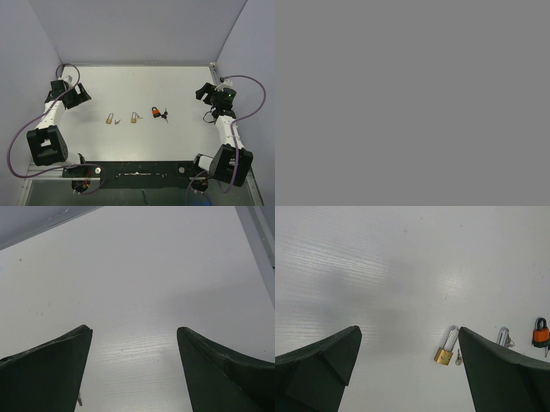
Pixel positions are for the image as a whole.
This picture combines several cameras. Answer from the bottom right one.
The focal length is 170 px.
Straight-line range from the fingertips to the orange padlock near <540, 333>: 0.420 metres.
